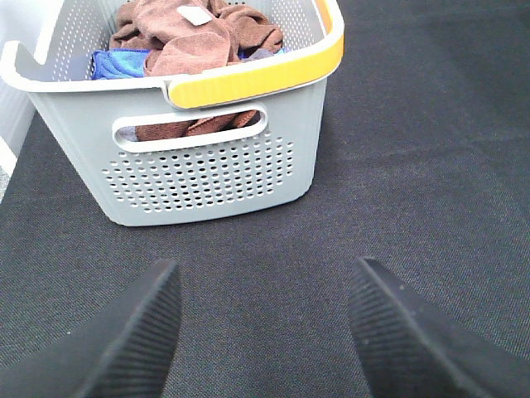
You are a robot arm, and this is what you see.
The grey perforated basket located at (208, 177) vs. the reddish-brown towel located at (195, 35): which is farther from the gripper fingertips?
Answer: the reddish-brown towel
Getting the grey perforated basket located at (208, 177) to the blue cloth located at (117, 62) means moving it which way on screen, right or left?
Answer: left
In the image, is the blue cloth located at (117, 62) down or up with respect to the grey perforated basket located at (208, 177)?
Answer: up
